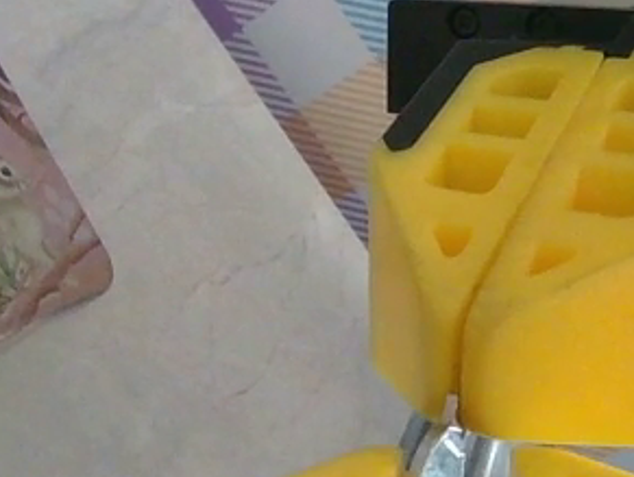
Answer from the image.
nearest to cam (point [22, 9]|point [312, 157]) = point [22, 9]
point [22, 9] to point [293, 27] dist (metres) = 0.272
point [301, 147] distance from lens (metres) = 0.794
point [205, 27] z distance from camera (metres) = 0.695
point [293, 27] or point [569, 321] farther away = point [293, 27]
spatial distance point [312, 157] to point [205, 27] (metres) = 0.162
point [249, 29] camera depth (metres) = 0.770
